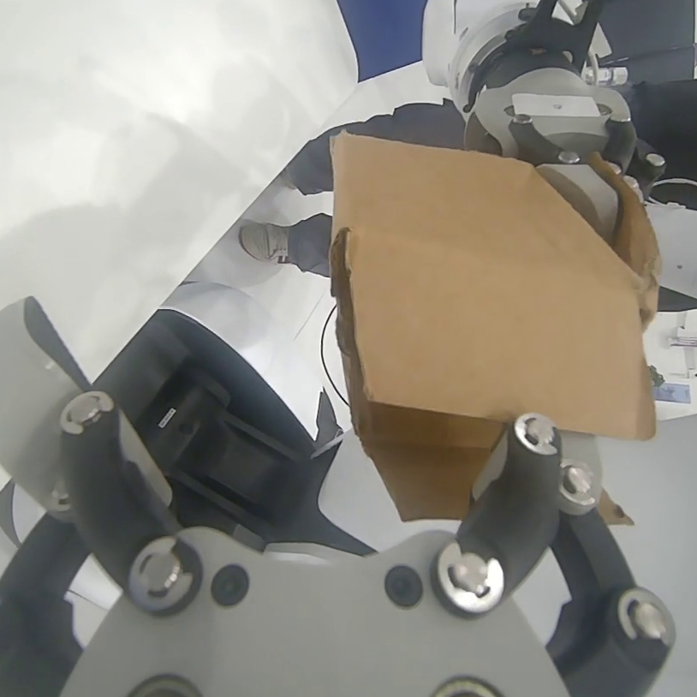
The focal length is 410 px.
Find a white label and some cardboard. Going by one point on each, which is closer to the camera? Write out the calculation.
White label: pixel (538, 105), depth ≈ 19.6 cm
Cardboard: pixel (485, 306), depth ≈ 9.4 cm
Comparison: 9.4 < 19.6
Answer: cardboard
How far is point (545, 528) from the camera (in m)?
0.073
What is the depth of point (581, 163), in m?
0.162
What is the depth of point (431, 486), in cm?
10.6
